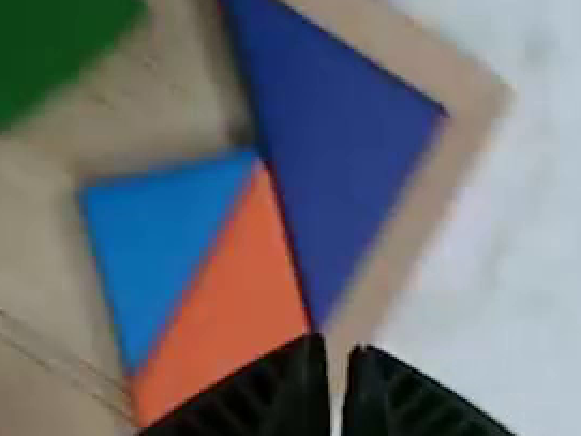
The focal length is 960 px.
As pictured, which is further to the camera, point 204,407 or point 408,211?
point 408,211

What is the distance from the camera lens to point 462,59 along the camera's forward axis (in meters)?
0.176

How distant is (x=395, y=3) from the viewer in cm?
18.2

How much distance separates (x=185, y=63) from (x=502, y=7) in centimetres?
6.1

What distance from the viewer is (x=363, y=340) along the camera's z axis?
182 millimetres

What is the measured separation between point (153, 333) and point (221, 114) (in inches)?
1.67

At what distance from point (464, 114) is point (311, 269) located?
40 mm

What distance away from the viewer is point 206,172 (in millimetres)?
176

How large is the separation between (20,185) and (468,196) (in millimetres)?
85

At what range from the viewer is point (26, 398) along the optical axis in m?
0.189

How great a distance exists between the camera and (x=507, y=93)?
0.177 metres

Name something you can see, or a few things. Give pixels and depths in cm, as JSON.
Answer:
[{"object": "blue triangle", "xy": [166, 241], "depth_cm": 17.8}, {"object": "orange triangle", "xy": [230, 318], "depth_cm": 18.0}, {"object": "navy triangle", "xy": [331, 136], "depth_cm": 17.6}]

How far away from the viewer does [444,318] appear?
0.190 m

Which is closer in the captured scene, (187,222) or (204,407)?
(204,407)

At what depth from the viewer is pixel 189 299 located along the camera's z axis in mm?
179

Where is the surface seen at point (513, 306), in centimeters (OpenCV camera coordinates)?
(4.5, 1.8, 19.1)

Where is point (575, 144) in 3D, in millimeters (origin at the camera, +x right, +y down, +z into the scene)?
(56, -14, 187)

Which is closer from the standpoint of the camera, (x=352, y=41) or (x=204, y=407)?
(x=204, y=407)
